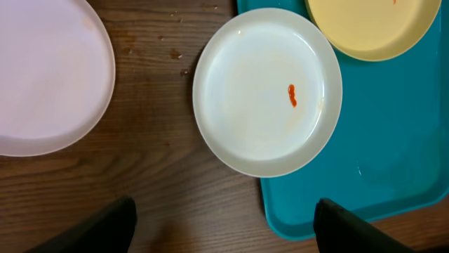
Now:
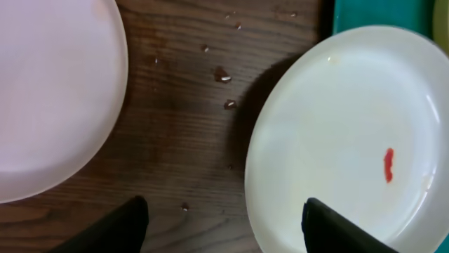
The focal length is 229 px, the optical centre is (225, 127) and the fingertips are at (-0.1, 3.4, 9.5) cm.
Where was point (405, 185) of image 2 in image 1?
[306, 107]
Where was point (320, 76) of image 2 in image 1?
[235, 44]
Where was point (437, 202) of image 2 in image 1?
[329, 115]
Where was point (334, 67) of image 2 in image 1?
[243, 37]
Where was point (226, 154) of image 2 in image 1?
[187, 105]
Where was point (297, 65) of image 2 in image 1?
[213, 39]
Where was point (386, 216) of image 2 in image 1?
[298, 129]
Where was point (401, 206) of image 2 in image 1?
[306, 121]
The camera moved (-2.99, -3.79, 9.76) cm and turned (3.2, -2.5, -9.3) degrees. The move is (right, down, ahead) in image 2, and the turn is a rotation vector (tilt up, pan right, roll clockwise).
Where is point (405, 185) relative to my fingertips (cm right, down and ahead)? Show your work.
In image 1: (306, 107)
Lens distortion: small
With the camera's turn undone = (306, 107) rotated by (-3.2, 2.5, 9.3) degrees = (318, 134)
Disparity in x = 318 - 405 = -87 px
Pixels from centre = 318 - 225 = 93 px
Depth = (focal length · move right - pixels from centre · move ahead) / disparity = (229 · (-2.99) - 93 · 9.76) / (-87) = (-684.71 - 907.68) / (-87) = -1592.39 / (-87) = 18.3 cm
Right of the camera ≈ 14.6 cm
Down from the camera ≈ 4.7 cm
Offset = (right, down, depth) - fingertips = (14.6, 4.7, 18.3) - (-0.1, 3.4, 9.5) = (14.7, 1.3, 8.8) cm
Would closing now pinch that exact spot? no
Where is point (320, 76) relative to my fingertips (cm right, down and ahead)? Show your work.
In image 1: (235, 44)
Lens distortion: small
With the camera's turn undone = (235, 44) rotated by (-3.2, 2.5, 9.3) degrees = (257, 61)
Disparity in x = 257 - 320 = -63 px
Pixels from centre = 257 - 225 = 32 px
Depth = (focal length · move right - pixels from centre · move ahead) / disparity = (229 · (-2.99) - 32 · 9.76) / (-63) = (-684.71 - 312.32) / (-63) = -997.03 / (-63) = 15.8 cm
Right of the camera = (x - centre x) · depth / focal length = (320 - 225) · 15.8 / 229 = 6.6 cm
Down from the camera = (y - centre y) · depth / focal length = (76 - 127) · 15.8 / 229 = -3.5 cm
Offset = (right, down, depth) - fingertips = (6.6, -3.5, 15.8) - (-0.1, 3.4, 9.5) = (6.7, -6.9, 6.3) cm
Would closing now pinch that exact spot? no
